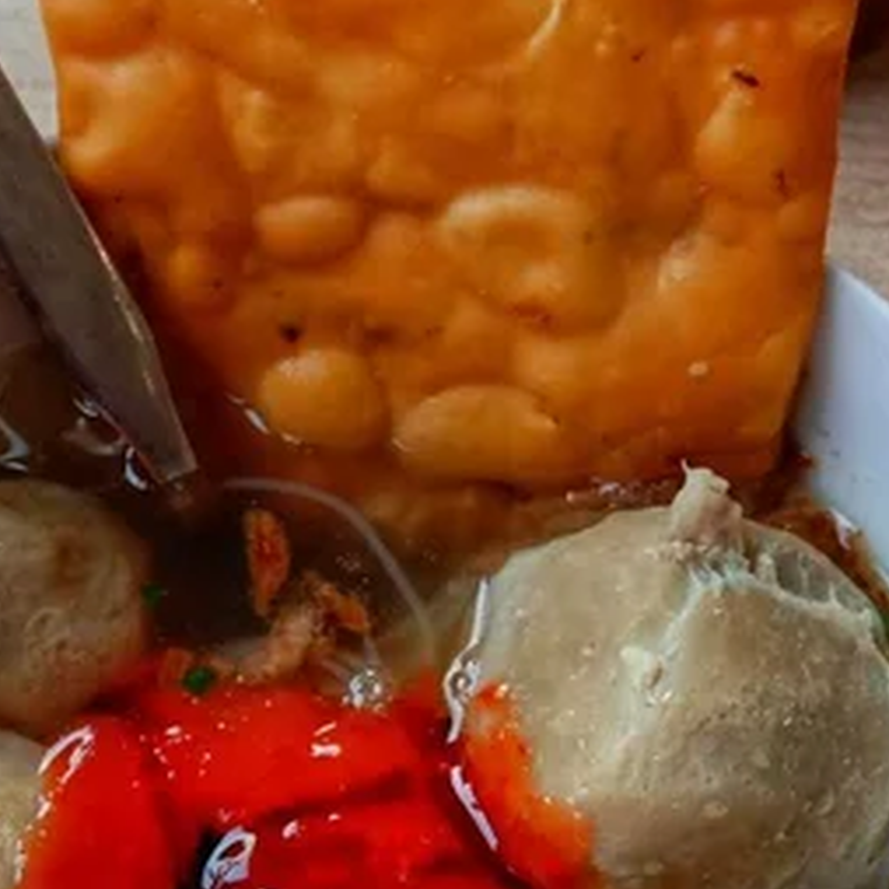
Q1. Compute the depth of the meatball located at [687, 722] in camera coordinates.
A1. 12.2 in

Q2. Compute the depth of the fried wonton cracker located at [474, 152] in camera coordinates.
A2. 12.4 in

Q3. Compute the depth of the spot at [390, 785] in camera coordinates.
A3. 13.0 in

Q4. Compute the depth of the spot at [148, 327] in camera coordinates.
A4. 13.1 in

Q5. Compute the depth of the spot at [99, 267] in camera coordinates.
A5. 12.7 in

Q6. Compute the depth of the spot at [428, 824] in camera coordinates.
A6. 12.9 in

